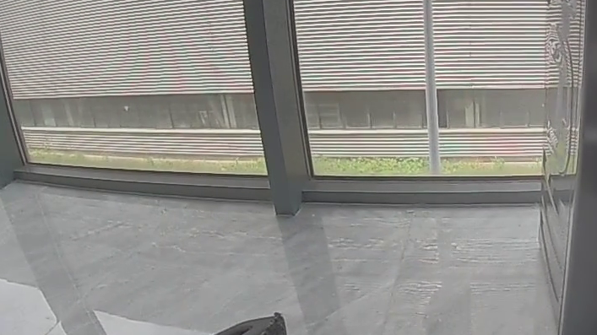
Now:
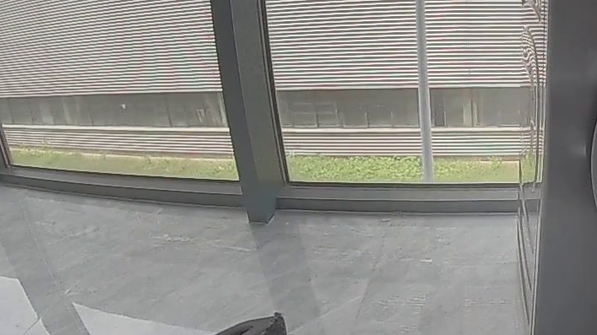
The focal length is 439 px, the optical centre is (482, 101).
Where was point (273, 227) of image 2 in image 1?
[300, 219]
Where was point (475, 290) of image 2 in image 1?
[501, 275]
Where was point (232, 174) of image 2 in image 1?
[257, 169]
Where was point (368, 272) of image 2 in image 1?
[397, 260]
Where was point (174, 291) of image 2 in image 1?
[206, 281]
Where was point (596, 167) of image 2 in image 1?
out of view
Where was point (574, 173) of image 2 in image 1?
out of view
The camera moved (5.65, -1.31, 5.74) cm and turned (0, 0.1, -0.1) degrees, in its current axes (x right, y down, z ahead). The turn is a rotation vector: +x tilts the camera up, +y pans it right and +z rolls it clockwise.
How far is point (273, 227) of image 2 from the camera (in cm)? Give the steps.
Match in image 1: (300, 219)
Lens distortion: too large to triangulate
Estimated depth ~ 117.0 cm
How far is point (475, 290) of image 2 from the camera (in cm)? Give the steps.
Match in image 1: (501, 275)
Lens distortion: too large to triangulate
Estimated depth ~ 94.4 cm
